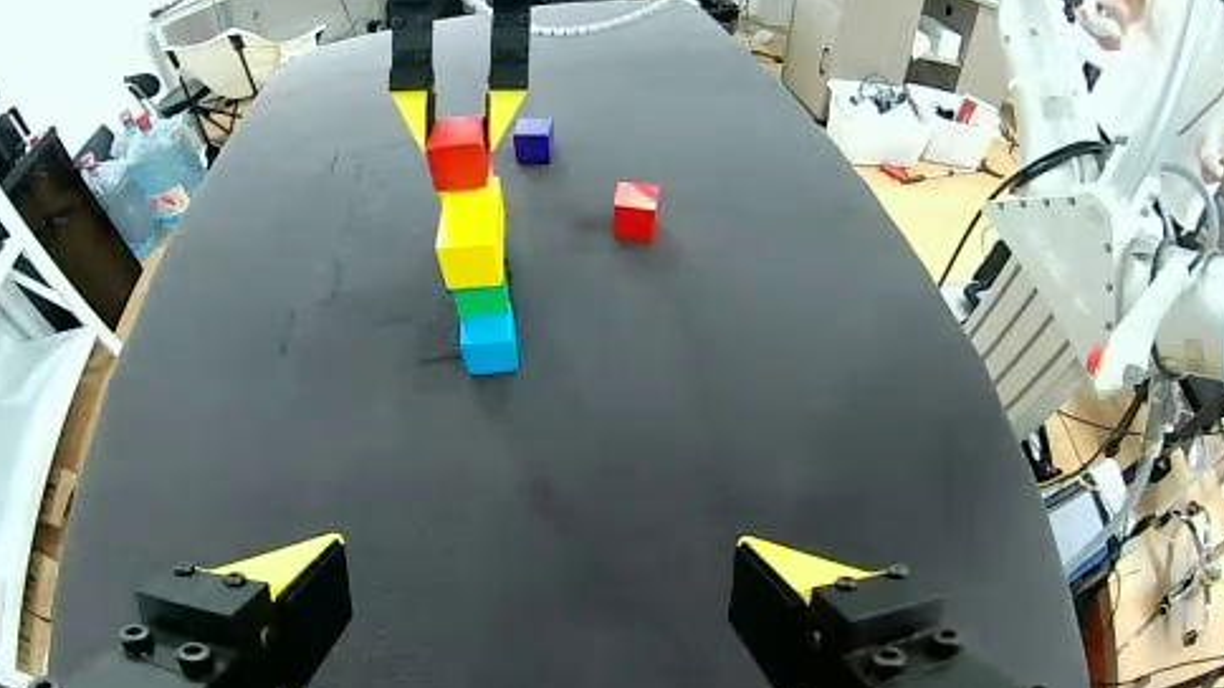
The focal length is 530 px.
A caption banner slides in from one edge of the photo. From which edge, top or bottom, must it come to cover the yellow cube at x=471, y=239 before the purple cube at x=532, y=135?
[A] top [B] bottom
[B] bottom
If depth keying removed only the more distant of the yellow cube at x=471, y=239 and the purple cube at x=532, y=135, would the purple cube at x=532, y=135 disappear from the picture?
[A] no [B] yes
[B] yes
